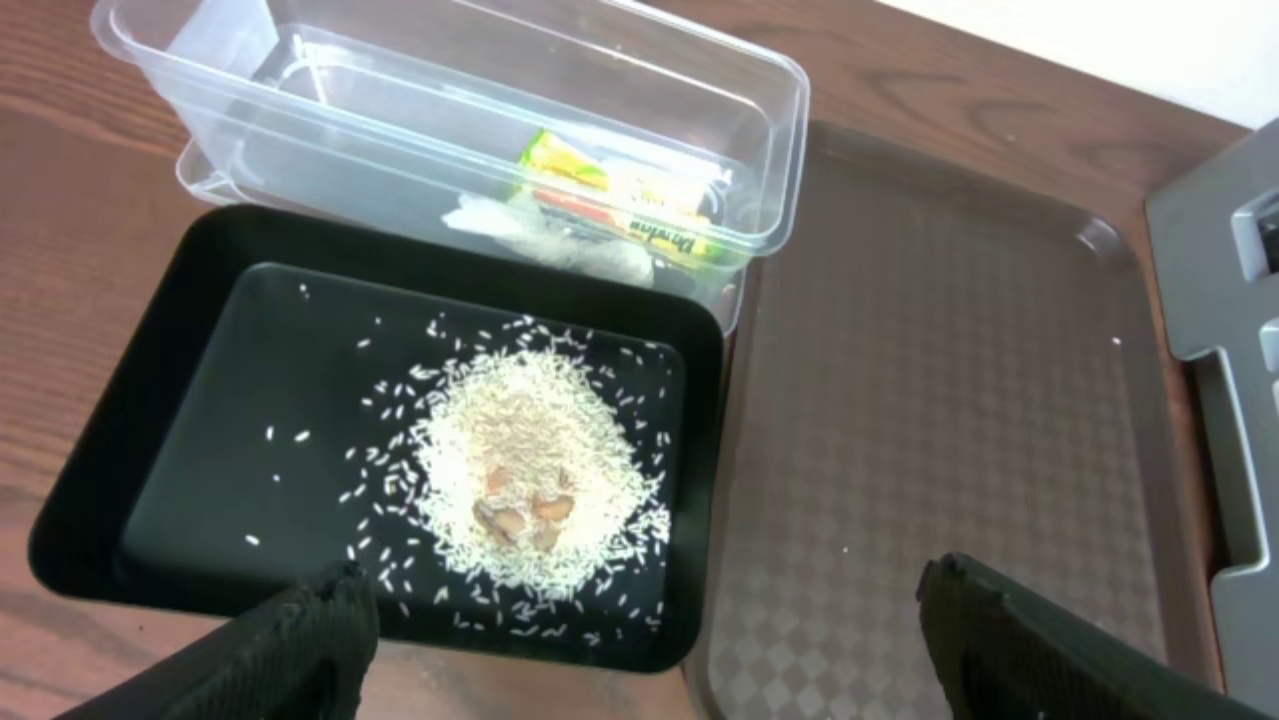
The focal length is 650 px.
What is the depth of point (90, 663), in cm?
26.8
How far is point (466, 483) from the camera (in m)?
0.323
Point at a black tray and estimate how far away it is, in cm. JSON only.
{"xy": [200, 401], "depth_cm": 31.4}
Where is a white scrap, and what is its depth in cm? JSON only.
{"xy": [532, 227], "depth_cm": 34.5}
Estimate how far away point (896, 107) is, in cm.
51.3
